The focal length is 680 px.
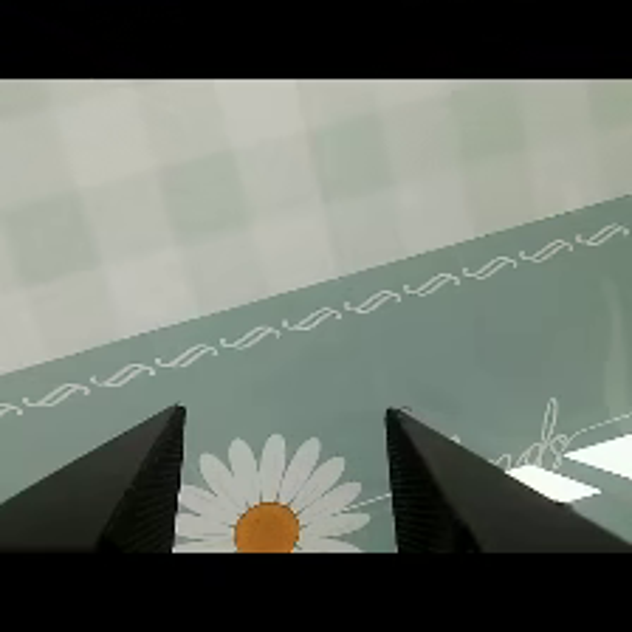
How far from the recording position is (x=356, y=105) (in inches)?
13.65

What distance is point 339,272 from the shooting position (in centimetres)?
36.2

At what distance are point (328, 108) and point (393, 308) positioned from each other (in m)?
0.11

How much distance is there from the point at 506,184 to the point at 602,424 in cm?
15.8

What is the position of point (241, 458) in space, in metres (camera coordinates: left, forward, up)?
(0.029, 0.369, -0.072)

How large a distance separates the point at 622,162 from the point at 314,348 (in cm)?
20.2

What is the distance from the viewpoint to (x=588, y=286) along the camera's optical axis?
15.38 inches

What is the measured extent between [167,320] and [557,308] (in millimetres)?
220

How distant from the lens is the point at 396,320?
0.37 m

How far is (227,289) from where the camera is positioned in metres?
0.35

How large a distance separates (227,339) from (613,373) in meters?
0.23

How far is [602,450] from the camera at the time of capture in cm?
41.2

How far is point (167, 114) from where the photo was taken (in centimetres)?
33.0

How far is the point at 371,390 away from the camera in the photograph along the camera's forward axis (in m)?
0.38

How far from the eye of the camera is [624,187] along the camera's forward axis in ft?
1.26

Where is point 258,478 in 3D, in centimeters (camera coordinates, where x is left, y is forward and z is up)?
(2.0, 37.3, -8.3)

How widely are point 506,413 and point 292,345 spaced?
0.14 meters

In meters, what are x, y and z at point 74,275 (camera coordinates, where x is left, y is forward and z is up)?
(0.109, 0.336, 0.026)
